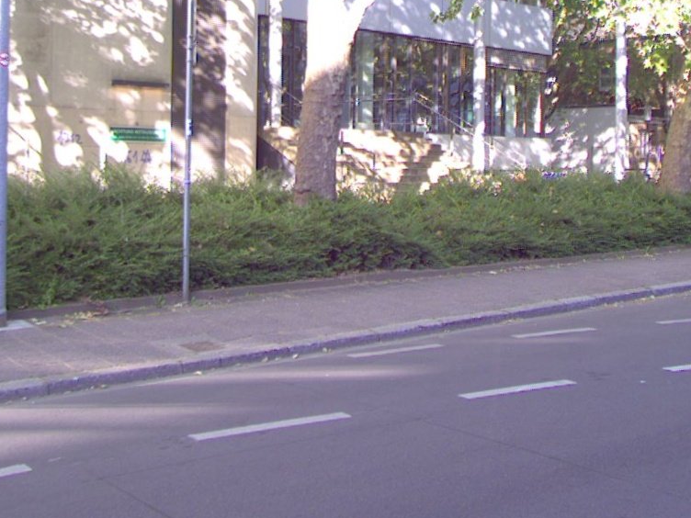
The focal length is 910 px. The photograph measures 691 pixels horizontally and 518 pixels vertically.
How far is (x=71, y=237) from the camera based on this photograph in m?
9.03

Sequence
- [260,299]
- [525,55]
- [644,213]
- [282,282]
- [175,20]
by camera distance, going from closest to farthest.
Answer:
[260,299] → [282,282] → [644,213] → [175,20] → [525,55]

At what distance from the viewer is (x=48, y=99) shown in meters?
16.5

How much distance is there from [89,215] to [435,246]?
4.64m

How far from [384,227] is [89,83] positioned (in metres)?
8.27

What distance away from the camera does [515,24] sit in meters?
32.9

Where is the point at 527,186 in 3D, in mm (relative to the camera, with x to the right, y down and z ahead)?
(3180, -1233, 16098)

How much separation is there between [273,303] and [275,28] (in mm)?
12940

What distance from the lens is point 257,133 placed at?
2101 cm

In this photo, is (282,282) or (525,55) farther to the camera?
(525,55)

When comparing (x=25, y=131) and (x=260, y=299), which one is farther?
(x=25, y=131)

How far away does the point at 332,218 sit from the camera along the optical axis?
36.5 ft

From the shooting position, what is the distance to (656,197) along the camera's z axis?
53.6ft

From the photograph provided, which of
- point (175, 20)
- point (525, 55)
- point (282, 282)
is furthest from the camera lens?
point (525, 55)

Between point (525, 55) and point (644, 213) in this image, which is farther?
point (525, 55)

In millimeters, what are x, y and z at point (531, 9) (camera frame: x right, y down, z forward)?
(6913, -8927, 33454)

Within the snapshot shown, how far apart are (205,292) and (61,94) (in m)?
8.64

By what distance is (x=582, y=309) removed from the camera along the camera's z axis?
34.1ft

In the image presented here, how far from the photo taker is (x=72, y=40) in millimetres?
16679

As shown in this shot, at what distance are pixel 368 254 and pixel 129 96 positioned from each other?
8.20 m

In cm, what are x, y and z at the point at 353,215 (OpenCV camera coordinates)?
(9, -52, 1127)

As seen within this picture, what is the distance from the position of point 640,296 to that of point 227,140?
10.3 meters

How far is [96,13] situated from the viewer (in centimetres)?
1694
